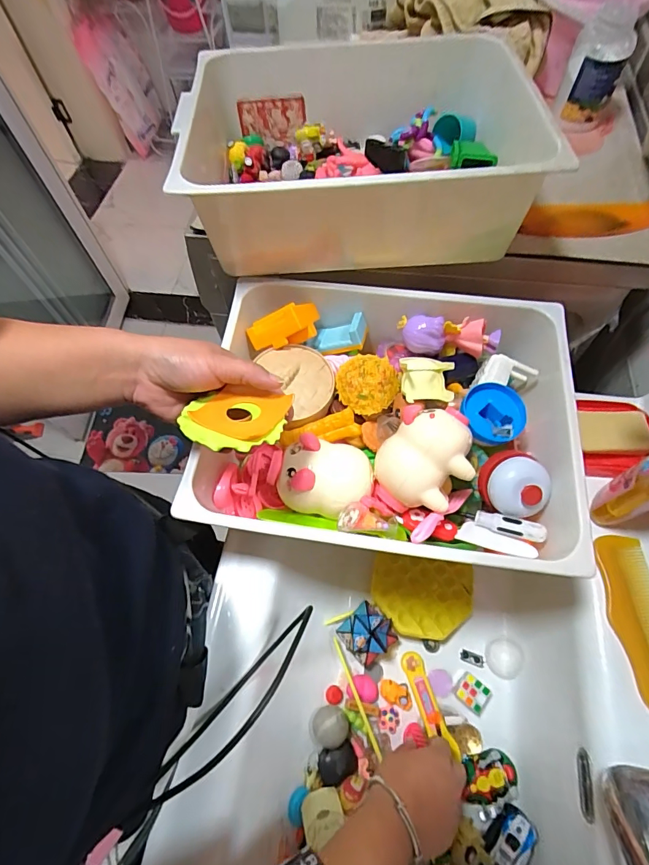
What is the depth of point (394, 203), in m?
0.43
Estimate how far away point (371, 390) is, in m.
0.46
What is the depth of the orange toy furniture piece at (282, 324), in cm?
48.5
